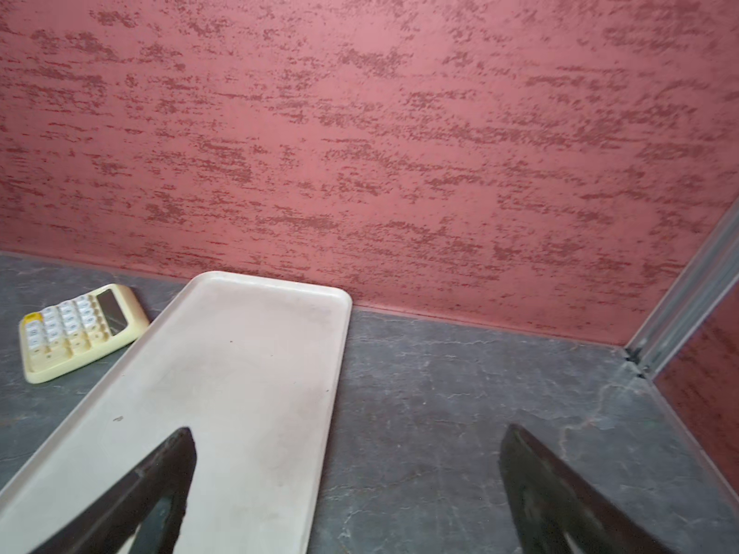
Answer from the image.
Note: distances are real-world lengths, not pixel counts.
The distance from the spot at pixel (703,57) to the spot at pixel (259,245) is 55cm.
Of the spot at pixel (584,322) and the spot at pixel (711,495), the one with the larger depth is the spot at pixel (584,322).
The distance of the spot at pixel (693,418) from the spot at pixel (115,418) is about 72cm.
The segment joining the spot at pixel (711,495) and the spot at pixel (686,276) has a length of 25cm.
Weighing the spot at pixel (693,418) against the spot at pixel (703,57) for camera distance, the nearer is the spot at pixel (703,57).
